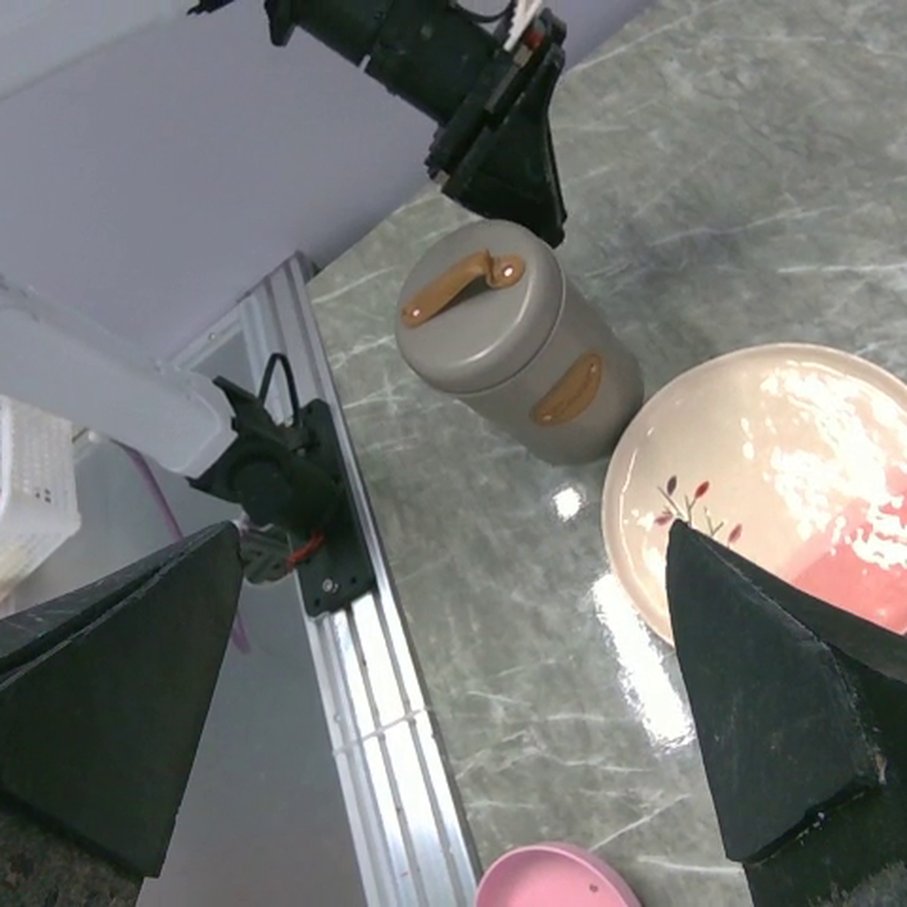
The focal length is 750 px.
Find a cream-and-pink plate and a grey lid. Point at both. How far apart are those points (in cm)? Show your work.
Cream-and-pink plate: pixel (794, 452), depth ≈ 45.9 cm
Grey lid: pixel (488, 335), depth ≈ 41.5 cm
Gap in the image plane ≈ 20.1 cm
Depth gap = 45.9 - 41.5 = 4.4 cm
Straight-line distance = √(gap in the image plane² + depth gap²) = √(20.1² + 4.4²) = 20.6 cm
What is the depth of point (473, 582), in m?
0.558
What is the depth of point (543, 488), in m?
0.553
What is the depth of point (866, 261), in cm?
48.2
